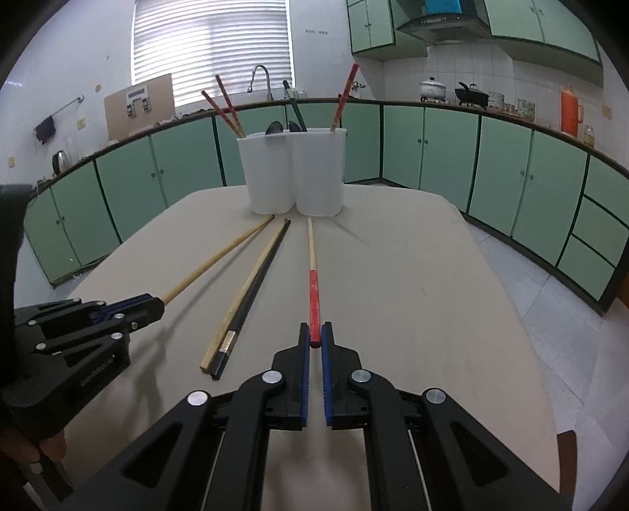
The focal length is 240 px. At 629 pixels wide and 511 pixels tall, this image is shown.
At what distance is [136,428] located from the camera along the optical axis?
0.103 m

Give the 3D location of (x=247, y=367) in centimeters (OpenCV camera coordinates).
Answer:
(-4.7, 6.9, 15.3)

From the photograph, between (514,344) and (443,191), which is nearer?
(514,344)

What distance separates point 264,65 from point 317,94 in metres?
0.605

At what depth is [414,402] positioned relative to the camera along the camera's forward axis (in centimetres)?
6.6

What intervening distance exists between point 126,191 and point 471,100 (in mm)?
2467

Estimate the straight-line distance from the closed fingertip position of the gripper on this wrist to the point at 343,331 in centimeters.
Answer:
5.1

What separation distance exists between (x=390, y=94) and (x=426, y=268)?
282.0cm

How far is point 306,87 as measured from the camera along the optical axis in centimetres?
183.2

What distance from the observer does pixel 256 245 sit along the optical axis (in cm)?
28.9

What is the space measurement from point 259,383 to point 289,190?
31.3 centimetres

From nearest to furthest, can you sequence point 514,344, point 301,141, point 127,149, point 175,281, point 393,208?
point 514,344, point 175,281, point 301,141, point 393,208, point 127,149

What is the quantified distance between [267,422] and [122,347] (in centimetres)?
9.5

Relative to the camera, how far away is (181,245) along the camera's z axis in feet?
1.008

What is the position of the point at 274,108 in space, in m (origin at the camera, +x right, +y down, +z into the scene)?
(-0.273, -1.076, 1.355)

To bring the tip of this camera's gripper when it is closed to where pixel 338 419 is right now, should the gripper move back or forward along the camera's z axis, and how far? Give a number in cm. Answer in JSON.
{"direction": "back", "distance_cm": 6.9}

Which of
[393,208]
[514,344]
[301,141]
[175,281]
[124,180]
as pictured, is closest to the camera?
[514,344]

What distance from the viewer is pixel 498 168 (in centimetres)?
104.3

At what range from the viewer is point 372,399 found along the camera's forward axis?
62 mm

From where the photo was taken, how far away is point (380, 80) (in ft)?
6.763

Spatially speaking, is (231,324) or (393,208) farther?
(393,208)

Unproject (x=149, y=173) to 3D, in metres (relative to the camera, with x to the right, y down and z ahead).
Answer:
(-1.077, -0.617, 1.215)

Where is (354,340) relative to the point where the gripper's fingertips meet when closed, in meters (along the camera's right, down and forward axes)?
(0.027, 0.016, 0.038)

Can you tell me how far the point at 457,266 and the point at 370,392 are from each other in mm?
217

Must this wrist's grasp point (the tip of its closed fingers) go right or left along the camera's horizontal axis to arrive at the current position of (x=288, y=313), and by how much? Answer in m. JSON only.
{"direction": "left", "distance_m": 0.023}

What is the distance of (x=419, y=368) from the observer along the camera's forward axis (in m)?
0.141

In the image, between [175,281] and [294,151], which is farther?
[294,151]
